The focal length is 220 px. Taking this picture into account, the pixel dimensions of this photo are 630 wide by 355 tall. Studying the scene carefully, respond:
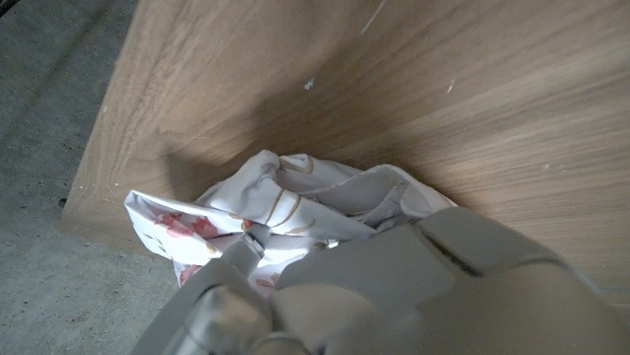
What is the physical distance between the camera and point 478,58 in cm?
9.4

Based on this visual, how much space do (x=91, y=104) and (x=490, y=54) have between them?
105.5cm

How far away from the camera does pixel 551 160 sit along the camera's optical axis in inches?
5.10

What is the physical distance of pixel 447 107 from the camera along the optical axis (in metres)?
0.114

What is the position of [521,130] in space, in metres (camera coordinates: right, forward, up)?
(0.114, 0.118, 0.026)

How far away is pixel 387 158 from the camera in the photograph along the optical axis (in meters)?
0.150

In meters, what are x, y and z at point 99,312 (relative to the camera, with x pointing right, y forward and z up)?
(-0.662, 0.690, -0.370)

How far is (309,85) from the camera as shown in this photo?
0.116 meters

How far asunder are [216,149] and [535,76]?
0.191 metres

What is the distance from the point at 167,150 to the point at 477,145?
0.743 ft

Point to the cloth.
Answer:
[285,209]

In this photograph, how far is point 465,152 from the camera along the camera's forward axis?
13.5cm

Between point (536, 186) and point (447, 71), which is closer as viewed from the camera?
point (447, 71)

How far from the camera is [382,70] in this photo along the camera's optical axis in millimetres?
105

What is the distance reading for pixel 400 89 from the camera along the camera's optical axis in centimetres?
11.0

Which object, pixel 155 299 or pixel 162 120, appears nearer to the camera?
pixel 162 120

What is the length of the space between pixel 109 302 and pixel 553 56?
104.7 centimetres

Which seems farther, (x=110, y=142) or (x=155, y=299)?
(x=155, y=299)
